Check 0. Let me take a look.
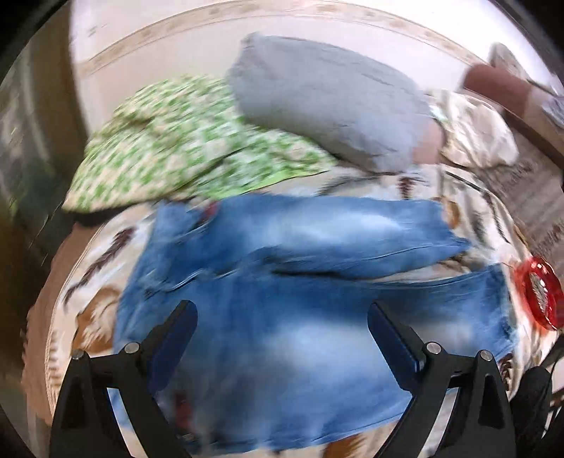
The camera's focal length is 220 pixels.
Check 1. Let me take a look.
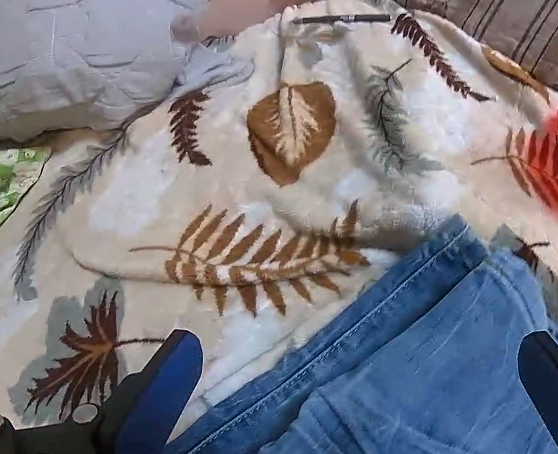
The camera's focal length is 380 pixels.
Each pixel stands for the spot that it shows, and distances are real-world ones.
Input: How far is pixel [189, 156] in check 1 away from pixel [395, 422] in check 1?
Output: 29.5 centimeters
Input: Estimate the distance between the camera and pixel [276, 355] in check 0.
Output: 20.4 centimeters
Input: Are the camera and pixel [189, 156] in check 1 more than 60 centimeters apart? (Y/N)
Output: N
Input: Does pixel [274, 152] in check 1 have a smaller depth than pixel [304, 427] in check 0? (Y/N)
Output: N
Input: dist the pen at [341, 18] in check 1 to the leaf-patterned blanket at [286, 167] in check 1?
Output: 33.9 centimeters
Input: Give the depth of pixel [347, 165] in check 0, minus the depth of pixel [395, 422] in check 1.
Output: 35.2 centimeters
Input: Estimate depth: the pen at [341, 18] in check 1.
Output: 52.1 centimeters
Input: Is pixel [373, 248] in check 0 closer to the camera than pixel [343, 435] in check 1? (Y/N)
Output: N
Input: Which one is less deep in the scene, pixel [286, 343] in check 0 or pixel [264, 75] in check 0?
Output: Pixel [286, 343] in check 0
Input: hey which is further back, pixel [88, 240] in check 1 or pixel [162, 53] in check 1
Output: Pixel [162, 53] in check 1
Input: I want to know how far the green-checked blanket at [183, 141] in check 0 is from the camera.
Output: 39.1 centimeters
